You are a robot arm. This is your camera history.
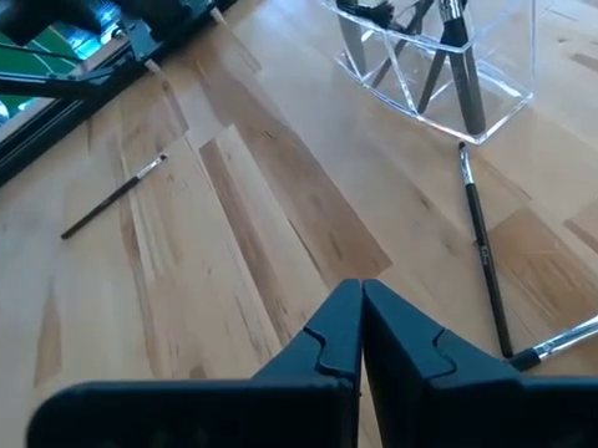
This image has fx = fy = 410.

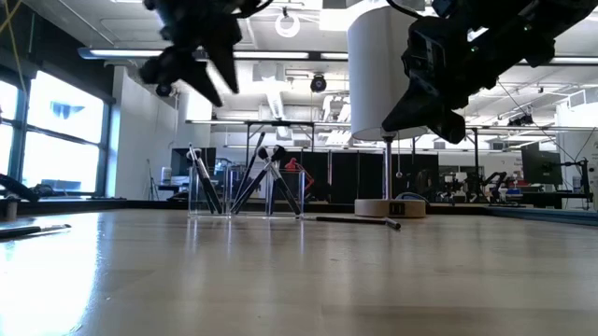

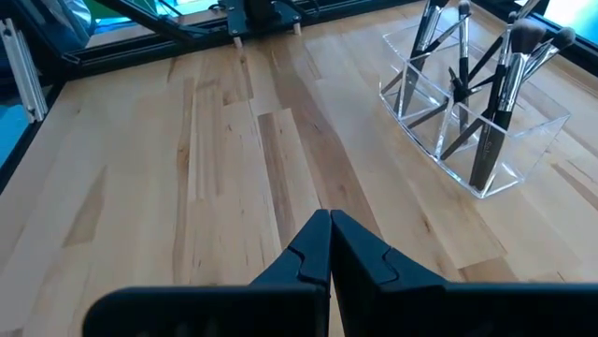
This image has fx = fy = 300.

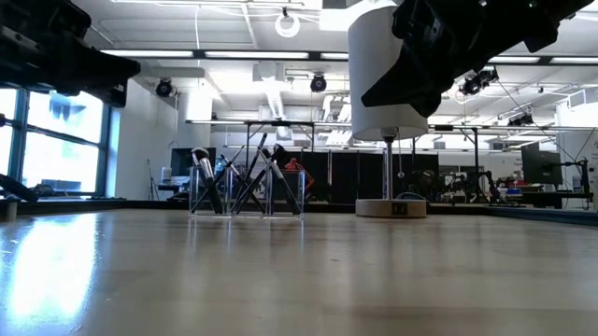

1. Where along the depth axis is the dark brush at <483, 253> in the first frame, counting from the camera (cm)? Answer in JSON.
{"estimate_cm": 21.9}
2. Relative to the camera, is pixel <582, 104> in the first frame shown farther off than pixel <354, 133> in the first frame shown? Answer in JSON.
{"estimate": false}
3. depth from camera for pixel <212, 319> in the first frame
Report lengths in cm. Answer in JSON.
{"estimate_cm": 29.0}
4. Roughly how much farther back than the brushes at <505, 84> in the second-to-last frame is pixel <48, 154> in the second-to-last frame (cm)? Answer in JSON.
{"estimate_cm": 14.5}
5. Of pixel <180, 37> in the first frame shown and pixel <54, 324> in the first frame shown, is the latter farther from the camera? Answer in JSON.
{"estimate": false}
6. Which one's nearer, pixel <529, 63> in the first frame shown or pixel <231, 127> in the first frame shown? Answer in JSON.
{"estimate": "pixel <529, 63> in the first frame shown"}
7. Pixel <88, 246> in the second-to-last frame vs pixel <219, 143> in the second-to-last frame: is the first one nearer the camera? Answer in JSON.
{"estimate": true}
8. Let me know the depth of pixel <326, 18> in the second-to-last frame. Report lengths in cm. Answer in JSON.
{"estimate_cm": 53.6}
